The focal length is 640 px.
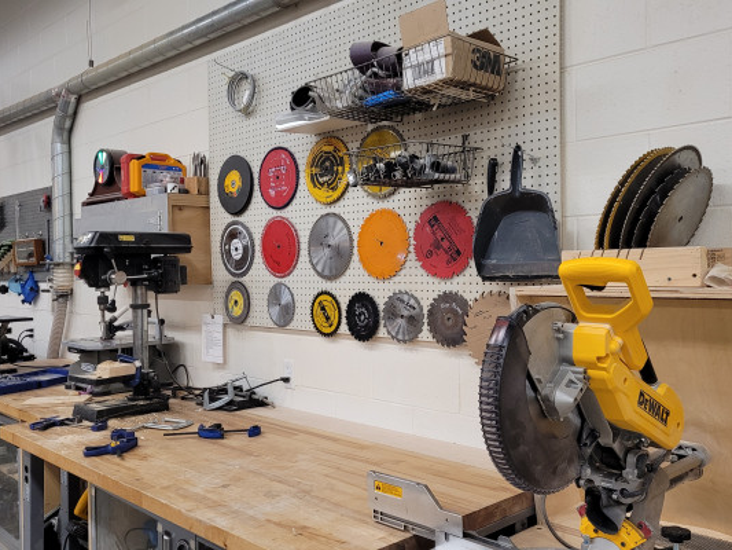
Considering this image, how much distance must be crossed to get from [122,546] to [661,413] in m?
1.63

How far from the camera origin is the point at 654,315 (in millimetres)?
1379

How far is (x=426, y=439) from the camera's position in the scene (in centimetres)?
201

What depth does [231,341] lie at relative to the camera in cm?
277

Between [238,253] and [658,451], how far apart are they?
195 centimetres

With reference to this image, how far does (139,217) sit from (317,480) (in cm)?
165

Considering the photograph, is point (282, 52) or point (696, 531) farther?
point (282, 52)

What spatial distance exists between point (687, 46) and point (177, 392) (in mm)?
2294

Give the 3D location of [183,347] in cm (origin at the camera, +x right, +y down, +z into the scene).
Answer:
(-86, 34, 303)

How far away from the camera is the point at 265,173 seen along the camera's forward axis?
2.53 metres

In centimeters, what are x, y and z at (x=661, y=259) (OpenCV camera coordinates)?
(58, -3, 126)

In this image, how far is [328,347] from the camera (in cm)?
234

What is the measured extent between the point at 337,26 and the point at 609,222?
4.27 feet

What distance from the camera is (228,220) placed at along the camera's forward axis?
107 inches

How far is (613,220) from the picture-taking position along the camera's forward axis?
4.40ft

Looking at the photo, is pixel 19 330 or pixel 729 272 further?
pixel 19 330

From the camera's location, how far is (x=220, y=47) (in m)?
2.79

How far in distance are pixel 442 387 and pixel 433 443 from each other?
0.17 metres

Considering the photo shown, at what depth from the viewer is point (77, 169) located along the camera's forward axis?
3.90 meters

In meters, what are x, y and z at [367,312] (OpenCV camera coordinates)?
(0.00, 0.13, 2.15)

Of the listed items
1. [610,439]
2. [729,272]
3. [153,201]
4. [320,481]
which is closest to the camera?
[610,439]

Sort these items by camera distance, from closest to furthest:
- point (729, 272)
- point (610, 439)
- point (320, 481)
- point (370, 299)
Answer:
point (610, 439) < point (729, 272) < point (320, 481) < point (370, 299)

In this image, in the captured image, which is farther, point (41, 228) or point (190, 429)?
point (41, 228)
